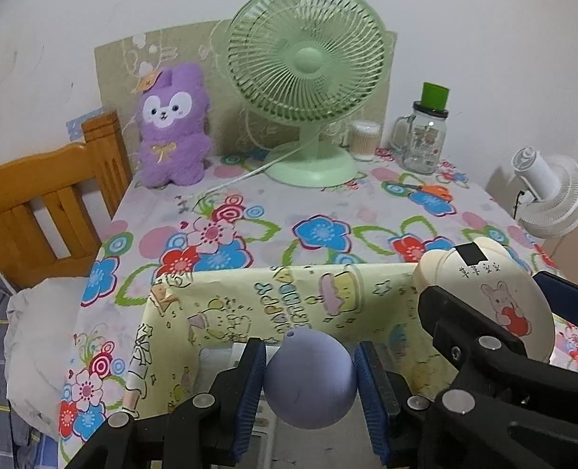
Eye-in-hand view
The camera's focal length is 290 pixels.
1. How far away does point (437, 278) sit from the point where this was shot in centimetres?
About 11.2cm
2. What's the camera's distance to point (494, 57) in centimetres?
About 51.0cm
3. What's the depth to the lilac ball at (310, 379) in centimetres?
About 9.3cm
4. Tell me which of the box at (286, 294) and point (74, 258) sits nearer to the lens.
The box at (286, 294)
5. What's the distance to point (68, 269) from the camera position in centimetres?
About 58.0cm
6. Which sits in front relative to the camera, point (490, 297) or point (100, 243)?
Point (490, 297)
